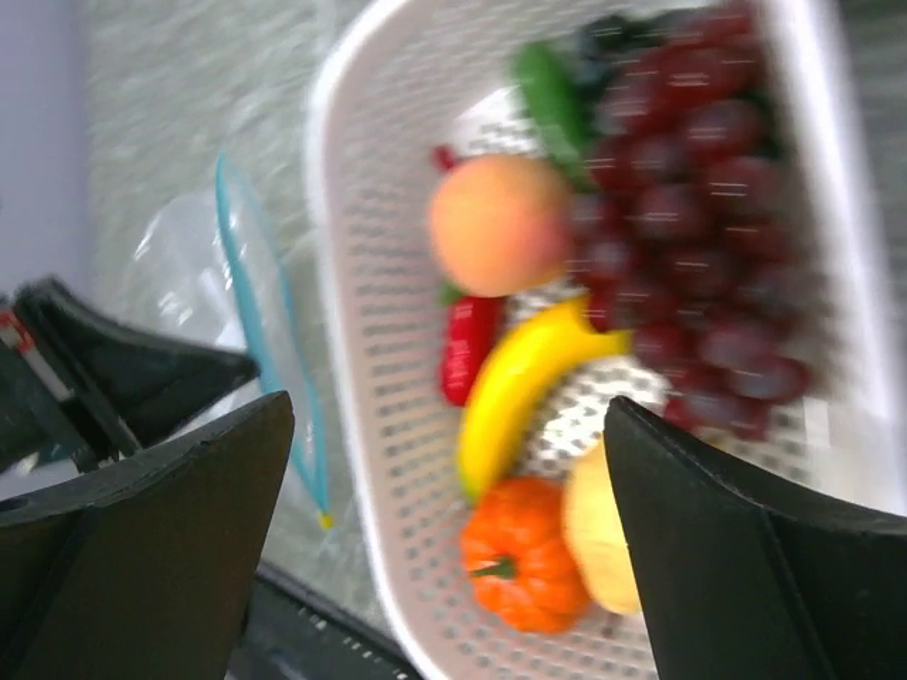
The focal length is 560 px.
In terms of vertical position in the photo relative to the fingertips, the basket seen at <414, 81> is further up.
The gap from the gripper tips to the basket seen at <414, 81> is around 8.9in.
